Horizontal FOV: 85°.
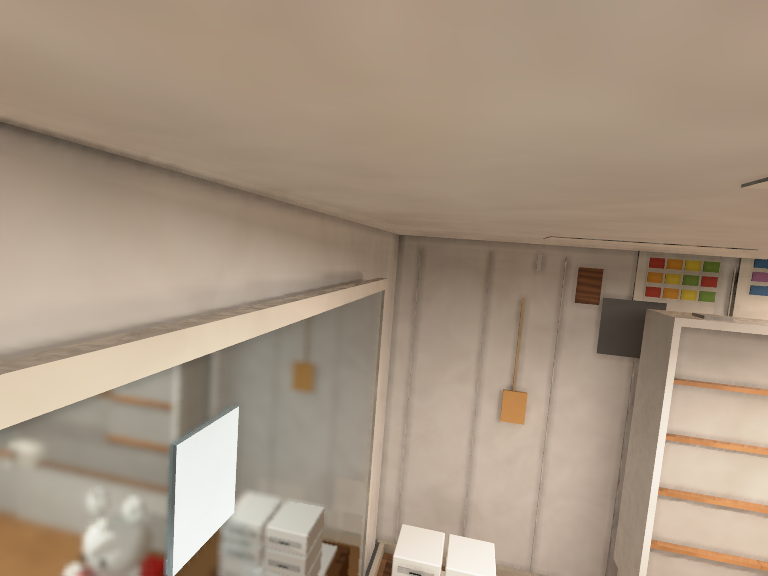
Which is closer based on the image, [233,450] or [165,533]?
[165,533]

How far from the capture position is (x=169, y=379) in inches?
28.34

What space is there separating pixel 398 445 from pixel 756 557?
7.797 feet

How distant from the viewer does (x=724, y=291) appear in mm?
2964

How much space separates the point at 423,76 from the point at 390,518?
394.0 centimetres

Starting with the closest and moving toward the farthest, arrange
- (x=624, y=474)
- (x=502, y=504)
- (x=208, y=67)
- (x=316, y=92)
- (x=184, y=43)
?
(x=184, y=43), (x=208, y=67), (x=316, y=92), (x=624, y=474), (x=502, y=504)

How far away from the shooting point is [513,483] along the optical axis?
11.077 feet

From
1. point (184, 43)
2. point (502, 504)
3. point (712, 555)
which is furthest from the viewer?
point (502, 504)

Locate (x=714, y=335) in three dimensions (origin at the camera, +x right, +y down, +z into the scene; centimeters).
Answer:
(196.9, 28.3, 251.2)

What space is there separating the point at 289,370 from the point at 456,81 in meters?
1.03

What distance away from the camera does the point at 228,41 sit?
27.9 cm

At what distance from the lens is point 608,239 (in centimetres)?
202.9

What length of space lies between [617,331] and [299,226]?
2.64 meters

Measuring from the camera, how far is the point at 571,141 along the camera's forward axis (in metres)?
0.45

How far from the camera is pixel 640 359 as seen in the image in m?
2.94

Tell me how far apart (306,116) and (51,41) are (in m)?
0.20

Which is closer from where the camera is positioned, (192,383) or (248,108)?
(248,108)

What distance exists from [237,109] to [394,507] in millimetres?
3797

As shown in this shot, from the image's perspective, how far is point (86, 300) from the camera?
0.70 metres

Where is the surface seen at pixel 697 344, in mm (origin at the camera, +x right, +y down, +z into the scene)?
(1885, 340, 2535)

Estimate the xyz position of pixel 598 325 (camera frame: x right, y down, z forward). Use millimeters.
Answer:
(1605, 281, 3156)

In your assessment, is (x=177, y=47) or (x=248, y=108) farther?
(x=248, y=108)

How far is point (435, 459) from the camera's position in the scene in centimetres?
349.9
